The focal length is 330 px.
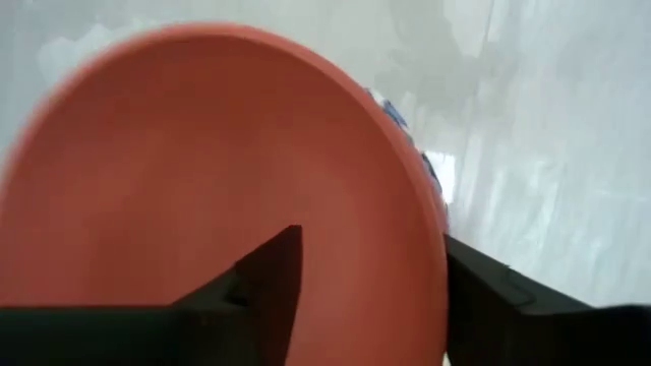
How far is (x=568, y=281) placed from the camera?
0.19 m

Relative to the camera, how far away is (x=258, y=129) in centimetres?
11.3

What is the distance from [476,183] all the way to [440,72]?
69mm

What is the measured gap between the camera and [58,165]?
9.9 cm

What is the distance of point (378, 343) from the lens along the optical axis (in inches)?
4.02

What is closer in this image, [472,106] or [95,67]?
[95,67]

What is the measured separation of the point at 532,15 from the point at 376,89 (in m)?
0.10

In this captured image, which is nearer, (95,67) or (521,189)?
(95,67)

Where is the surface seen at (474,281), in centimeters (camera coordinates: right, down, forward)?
(3.1, 2.1, 7.0)

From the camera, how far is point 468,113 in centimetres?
19.4

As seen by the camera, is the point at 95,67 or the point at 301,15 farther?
the point at 301,15

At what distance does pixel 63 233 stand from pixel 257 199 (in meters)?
0.06

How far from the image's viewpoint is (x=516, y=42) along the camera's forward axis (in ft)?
0.63

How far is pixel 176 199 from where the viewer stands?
4.82 inches

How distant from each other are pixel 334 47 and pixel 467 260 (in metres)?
0.16

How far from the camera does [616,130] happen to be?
0.19 meters

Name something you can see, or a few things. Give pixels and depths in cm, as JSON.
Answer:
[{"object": "red bowl", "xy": [203, 153], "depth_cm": 11.8}]

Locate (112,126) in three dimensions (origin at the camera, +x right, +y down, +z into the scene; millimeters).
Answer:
(-68, -18, 102)
